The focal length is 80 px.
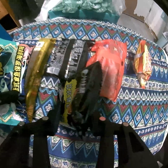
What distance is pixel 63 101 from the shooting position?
11.3cm

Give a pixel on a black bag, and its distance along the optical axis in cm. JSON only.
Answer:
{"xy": [67, 57], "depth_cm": 14.9}

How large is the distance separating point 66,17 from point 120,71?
0.340 metres

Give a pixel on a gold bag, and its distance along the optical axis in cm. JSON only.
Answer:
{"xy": [38, 72], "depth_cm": 14.4}

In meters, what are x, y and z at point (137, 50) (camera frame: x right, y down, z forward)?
(0.124, -0.074, 0.141)

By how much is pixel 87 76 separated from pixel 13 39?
0.337 metres

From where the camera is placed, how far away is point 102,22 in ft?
0.614

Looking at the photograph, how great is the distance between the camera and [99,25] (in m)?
0.187

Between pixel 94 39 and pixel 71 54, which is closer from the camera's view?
pixel 71 54

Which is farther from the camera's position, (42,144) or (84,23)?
(84,23)

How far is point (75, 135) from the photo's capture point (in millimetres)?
134

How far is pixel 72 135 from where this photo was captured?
133 mm

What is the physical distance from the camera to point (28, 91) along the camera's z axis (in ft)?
0.411

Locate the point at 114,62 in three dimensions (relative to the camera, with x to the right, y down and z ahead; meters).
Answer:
(0.062, -0.042, 0.149)

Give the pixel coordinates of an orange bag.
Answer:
(141, 64)

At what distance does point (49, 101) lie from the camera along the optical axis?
0.154 meters

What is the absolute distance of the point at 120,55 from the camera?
0.153 m

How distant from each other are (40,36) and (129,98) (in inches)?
11.69

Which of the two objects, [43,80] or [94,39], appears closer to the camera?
[43,80]

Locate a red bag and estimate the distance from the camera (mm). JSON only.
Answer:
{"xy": [110, 69], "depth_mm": 148}

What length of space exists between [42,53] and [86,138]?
200 mm
